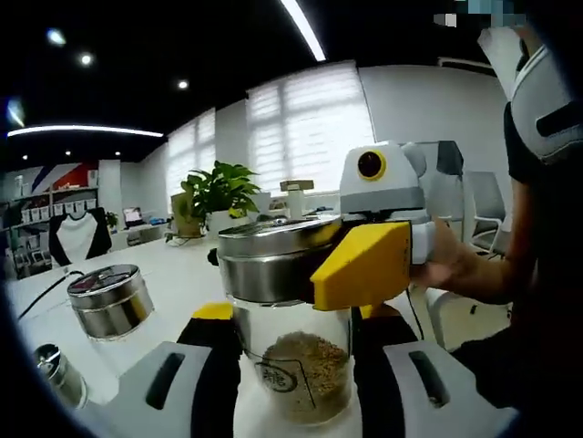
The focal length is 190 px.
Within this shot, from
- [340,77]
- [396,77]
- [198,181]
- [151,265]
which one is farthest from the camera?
[340,77]

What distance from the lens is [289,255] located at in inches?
2.67

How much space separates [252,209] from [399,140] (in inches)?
73.47

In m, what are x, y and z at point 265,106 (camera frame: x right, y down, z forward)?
(-0.466, -1.605, 2.430)

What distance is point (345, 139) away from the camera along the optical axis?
213.9 centimetres

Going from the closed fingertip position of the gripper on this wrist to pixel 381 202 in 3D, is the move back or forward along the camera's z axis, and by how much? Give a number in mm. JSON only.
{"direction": "forward", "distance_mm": 23}

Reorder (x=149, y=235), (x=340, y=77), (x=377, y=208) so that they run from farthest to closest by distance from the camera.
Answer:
(x=149, y=235), (x=340, y=77), (x=377, y=208)

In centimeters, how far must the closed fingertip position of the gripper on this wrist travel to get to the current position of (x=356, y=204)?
9.2

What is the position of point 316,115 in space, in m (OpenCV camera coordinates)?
(0.241, -1.302, 2.213)

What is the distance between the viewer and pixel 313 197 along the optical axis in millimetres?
2322

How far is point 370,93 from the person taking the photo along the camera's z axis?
6.165ft

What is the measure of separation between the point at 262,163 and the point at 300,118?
80.4cm

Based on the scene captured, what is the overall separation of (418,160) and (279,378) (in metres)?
0.196

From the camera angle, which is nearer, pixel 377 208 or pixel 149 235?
pixel 377 208

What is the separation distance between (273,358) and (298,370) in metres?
0.014

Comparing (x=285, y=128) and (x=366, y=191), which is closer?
(x=366, y=191)

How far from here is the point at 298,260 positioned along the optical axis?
68 mm

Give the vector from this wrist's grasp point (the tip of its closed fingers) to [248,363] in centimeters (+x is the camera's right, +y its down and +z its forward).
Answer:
(-4.6, 9.1, 1.8)

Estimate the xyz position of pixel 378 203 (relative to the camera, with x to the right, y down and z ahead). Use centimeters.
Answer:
(6.7, -1.1, 14.9)

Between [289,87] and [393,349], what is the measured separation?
2.912 meters

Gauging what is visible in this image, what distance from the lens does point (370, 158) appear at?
5.94 inches

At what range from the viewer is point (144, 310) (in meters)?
0.066

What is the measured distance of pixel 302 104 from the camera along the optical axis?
2248 mm

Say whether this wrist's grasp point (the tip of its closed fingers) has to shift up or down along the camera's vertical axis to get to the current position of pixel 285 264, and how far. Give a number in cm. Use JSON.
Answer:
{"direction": "up", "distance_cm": 3.4}

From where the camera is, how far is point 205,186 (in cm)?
77.6

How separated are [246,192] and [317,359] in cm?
86.5

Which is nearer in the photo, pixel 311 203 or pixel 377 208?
pixel 377 208
